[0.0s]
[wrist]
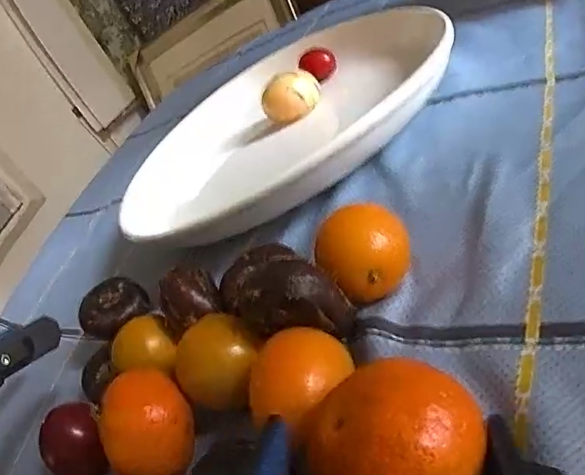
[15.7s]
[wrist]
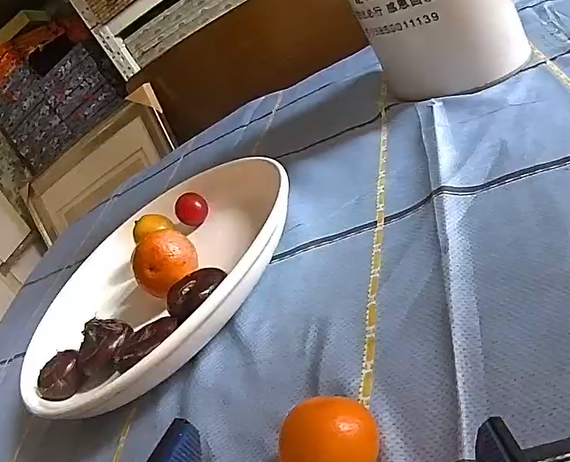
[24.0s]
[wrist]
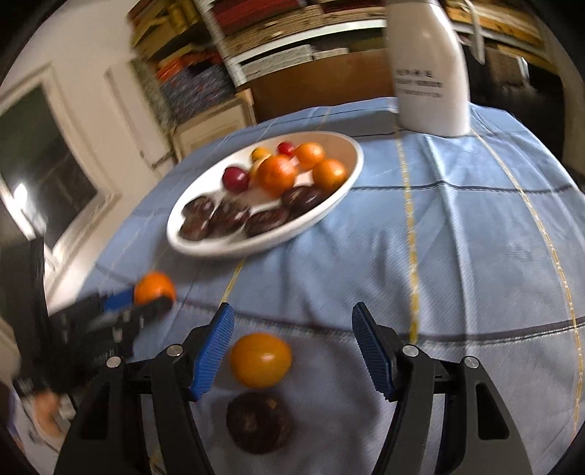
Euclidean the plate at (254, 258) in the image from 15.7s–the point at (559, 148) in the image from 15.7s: 7.4 inches
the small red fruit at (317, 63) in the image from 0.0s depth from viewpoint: 14.4 inches
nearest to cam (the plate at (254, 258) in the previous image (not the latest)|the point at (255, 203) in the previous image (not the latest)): The plate at (254, 258) in the previous image (not the latest)
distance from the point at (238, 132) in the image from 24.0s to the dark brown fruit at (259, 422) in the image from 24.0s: 27.3 inches
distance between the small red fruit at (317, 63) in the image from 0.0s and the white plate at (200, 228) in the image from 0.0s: 7.8 inches
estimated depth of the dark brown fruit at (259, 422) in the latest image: 3.8 inches
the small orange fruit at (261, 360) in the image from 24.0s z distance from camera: 4.5 inches
